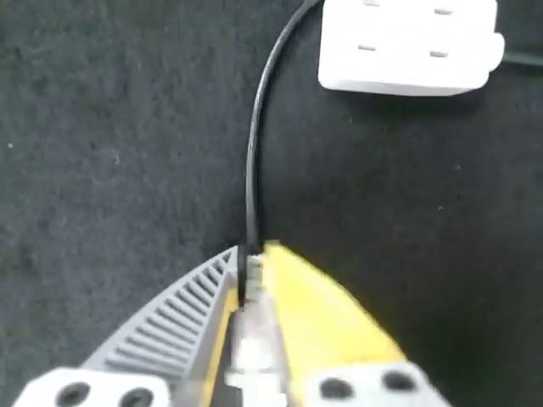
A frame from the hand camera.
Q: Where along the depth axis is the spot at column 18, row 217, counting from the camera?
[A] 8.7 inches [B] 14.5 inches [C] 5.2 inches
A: [C]
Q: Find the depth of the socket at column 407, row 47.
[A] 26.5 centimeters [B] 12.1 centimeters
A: [B]
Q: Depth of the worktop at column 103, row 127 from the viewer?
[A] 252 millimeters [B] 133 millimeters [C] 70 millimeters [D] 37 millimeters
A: [B]
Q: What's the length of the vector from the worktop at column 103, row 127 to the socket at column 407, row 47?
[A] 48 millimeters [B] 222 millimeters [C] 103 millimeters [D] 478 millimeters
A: [C]
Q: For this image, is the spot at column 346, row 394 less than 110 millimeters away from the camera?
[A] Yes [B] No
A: [A]
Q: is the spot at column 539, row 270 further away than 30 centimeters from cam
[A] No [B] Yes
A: [A]
